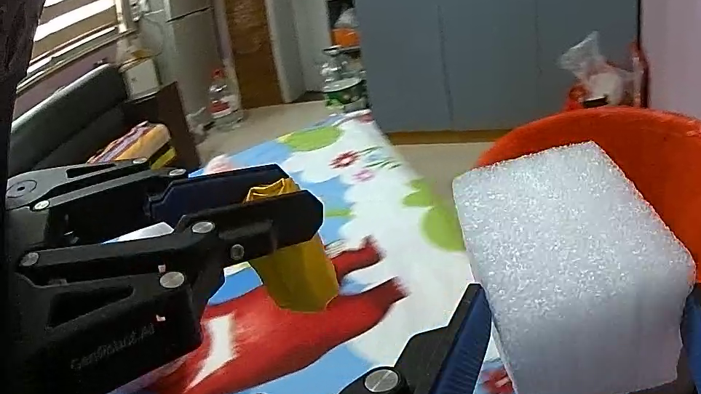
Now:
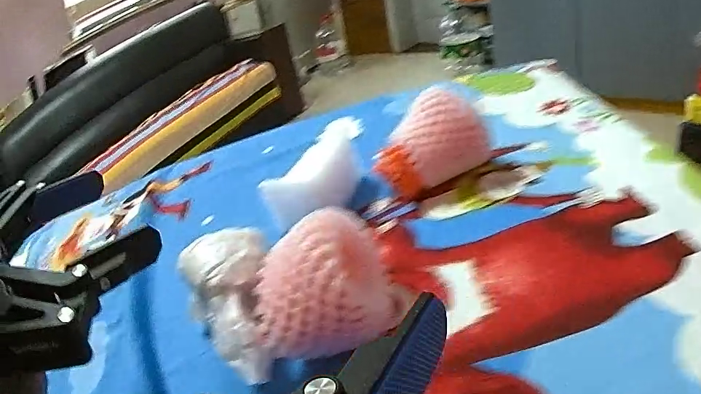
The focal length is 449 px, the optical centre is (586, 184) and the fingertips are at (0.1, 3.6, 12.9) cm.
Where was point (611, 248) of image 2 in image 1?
[336, 297]
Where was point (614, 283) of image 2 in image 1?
[328, 329]
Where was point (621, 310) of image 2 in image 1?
[324, 355]
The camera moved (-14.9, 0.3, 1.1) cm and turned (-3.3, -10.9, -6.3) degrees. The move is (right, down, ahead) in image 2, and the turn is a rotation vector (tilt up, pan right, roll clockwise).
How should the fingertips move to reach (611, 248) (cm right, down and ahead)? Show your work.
Same point in image 1: (336, 297)
Lens distortion: too large to triangulate
Depth ≈ 30.3 cm
Right of the camera = (x − centre x) × depth / focal length = (611 − 586) × 30.3 / 449 = 1.7 cm
Down from the camera = (y − centre y) × depth / focal length = (248 − 184) × 30.3 / 449 = 4.3 cm
Offset = (right, down, depth) − fingertips = (1.7, 4.3, 30.3) − (0.1, 3.6, 12.9) = (1.6, 0.7, 17.4) cm
Would closing now pinch that exact spot? no
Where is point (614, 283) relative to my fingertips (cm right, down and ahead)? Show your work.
Same point in image 1: (328, 329)
Lens distortion: too large to triangulate
Depth ≈ 27.5 cm
Right of the camera = (x − centre x) × depth / focal length = (614 − 586) × 27.5 / 449 = 1.7 cm
Down from the camera = (y − centre y) × depth / focal length = (283 − 184) × 27.5 / 449 = 6.1 cm
Offset = (right, down, depth) − fingertips = (1.7, 6.1, 27.5) − (0.1, 3.6, 12.9) = (1.6, 2.5, 14.6) cm
Would closing now pinch that exact spot? no
